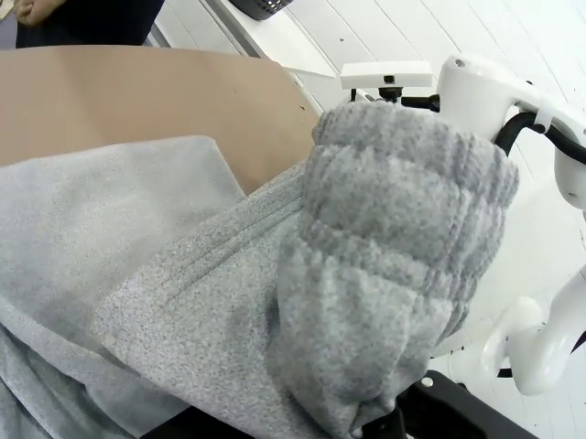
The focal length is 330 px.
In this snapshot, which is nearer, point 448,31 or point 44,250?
point 44,250

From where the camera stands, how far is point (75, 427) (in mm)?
138

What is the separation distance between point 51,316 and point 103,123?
0.18 meters

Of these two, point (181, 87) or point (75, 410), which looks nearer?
point (75, 410)

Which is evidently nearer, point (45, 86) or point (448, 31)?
point (45, 86)

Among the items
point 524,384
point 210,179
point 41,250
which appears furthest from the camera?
point 524,384

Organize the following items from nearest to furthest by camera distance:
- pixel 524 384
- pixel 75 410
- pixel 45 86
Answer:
pixel 75 410, pixel 45 86, pixel 524 384

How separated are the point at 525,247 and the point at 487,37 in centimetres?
108.6

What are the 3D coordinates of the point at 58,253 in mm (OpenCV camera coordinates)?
(-157, 20, 184)

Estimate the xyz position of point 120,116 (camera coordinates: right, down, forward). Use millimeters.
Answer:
(-166, -104, 281)

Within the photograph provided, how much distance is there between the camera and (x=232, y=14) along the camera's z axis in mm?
696

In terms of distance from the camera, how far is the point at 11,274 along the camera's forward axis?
15.1cm

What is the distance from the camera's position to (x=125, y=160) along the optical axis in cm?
26.4

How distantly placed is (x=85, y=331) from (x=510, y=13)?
6.177 feet

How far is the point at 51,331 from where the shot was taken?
152 mm

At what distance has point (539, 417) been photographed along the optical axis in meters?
1.56

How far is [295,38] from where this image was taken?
99.6 centimetres

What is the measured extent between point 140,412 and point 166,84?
35.0cm

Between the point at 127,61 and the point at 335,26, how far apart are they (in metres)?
1.42

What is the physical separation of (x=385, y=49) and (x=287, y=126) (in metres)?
1.18

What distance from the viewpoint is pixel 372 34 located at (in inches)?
55.09

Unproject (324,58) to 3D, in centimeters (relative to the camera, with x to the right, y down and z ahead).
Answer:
(16.3, -82.8, 150.8)

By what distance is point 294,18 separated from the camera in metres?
1.47
